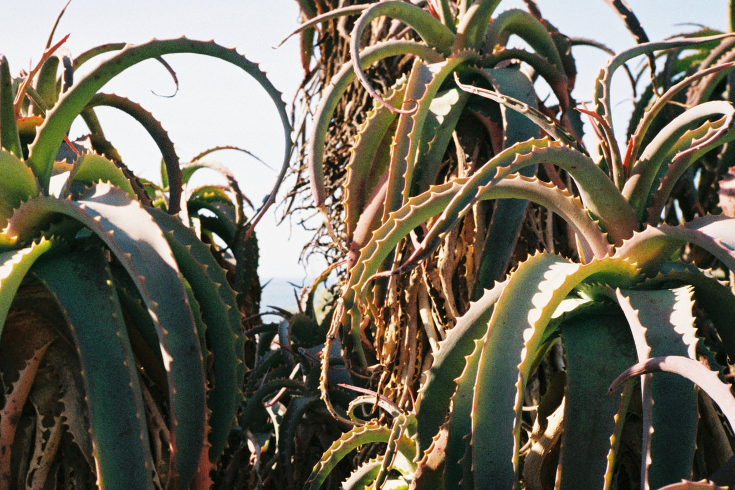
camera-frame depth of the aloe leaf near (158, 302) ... 1.2 metres
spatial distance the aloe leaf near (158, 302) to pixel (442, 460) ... 0.4 metres
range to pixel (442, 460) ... 1.3 metres
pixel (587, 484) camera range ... 1.2 metres
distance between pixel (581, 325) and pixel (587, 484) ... 0.2 metres
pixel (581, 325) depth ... 1.3 metres
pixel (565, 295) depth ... 1.2 metres
